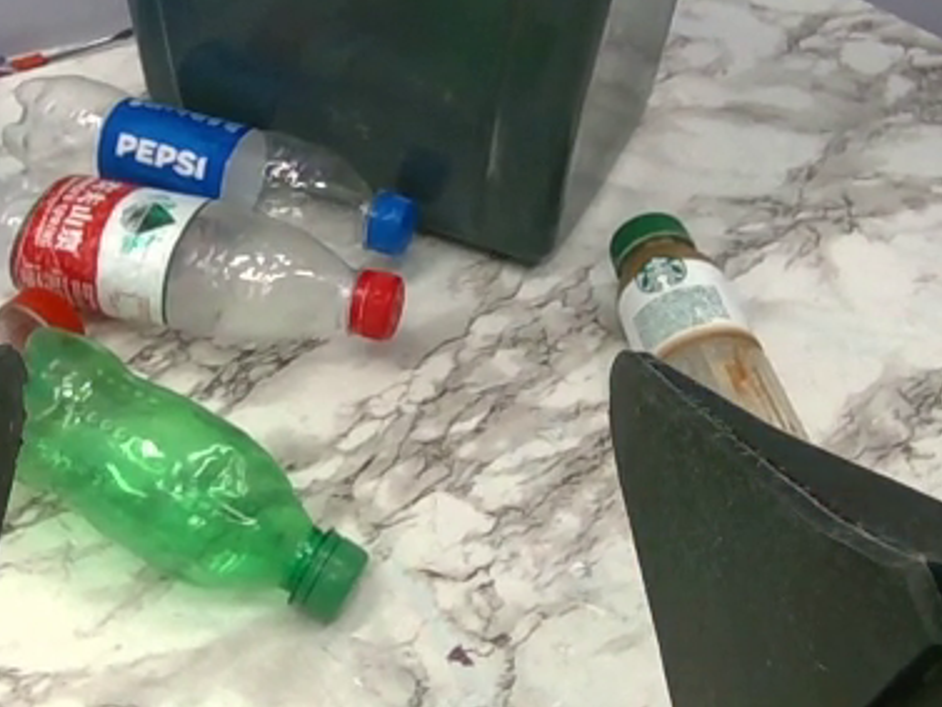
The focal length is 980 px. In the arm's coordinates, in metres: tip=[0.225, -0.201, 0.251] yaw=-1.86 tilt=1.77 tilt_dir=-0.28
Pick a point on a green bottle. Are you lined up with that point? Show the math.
Green bottle: pixel (166, 475)
Where the gripper would land, going straight down: below the picture
Gap right in the picture ≈ -0.061 m
Gap up in the picture ≈ 0.123 m
Picture right, in the arm's axes = (cos(yaw), sin(yaw)) = (cos(-1.86), sin(-1.86)) = (-0.285, -0.958)
Picture up, in the arm's axes = (-sin(yaw), cos(yaw)) = (0.958, -0.285)
Move = gap right * picture right + gap up * picture up = -0.061 * (-0.285, -0.958) + 0.123 * (0.958, -0.285) = (0.135, 0.023) m
New position = tip + move = (0.225, -0.201) + (0.135, 0.023) = (0.360, -0.178) m
Distance to move = sqrt(0.135^2 + 0.023^2) = 0.137 m
Lined up (within 0.02 m)? 0.137 >= 0.02, so no
